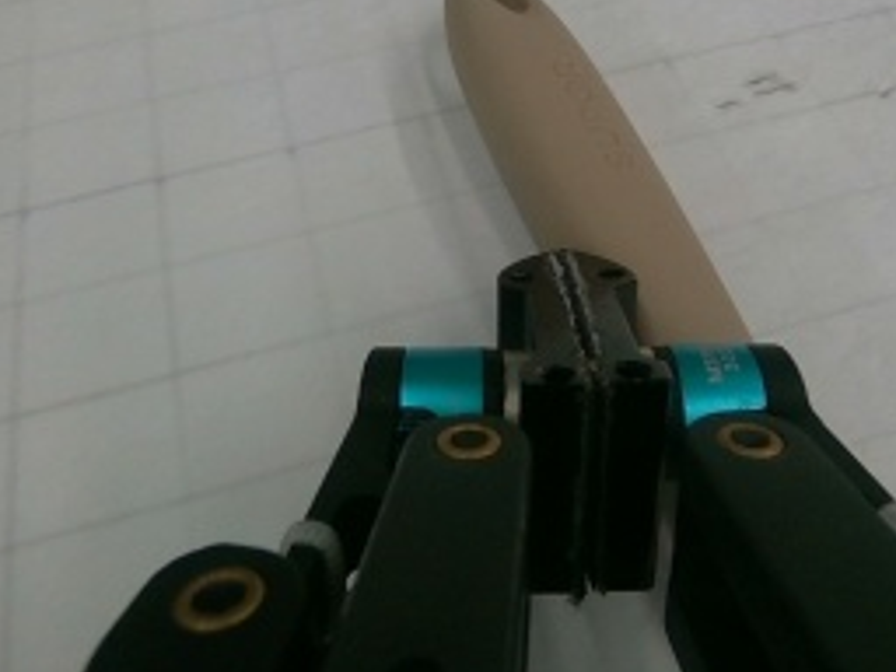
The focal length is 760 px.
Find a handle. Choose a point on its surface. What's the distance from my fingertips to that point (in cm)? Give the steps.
Where the fingertips would meet: at (543, 337), depth ≈ 11.2 cm
Handle: at (582, 120), depth ≈ 10.9 cm
Forward = object depth - fingertip depth = 10.9 - 11.2 = -0.3 cm
Right of the fingertips ≈ 0.6 cm
Down from the fingertips ≈ -3.1 cm
Straight-line distance = √(forward² + right² + down²) = √((-0.3)² + 0.6² + (-3.1)²) = 3.2 cm
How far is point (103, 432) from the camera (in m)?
0.110
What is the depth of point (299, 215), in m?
0.128
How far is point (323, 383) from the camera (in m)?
0.112
